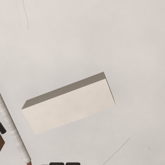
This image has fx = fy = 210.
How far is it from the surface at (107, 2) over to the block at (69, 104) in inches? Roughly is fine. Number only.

4

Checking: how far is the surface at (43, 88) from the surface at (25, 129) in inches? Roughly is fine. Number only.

2

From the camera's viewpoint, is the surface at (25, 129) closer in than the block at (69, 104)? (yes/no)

No.

